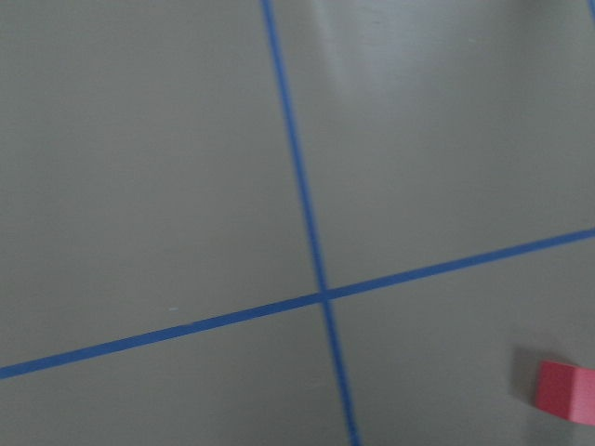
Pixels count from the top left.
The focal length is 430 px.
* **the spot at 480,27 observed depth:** 499 mm.
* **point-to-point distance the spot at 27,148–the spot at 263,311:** 279 mm.
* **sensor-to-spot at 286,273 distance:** 431 mm.
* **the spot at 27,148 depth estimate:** 417 mm.
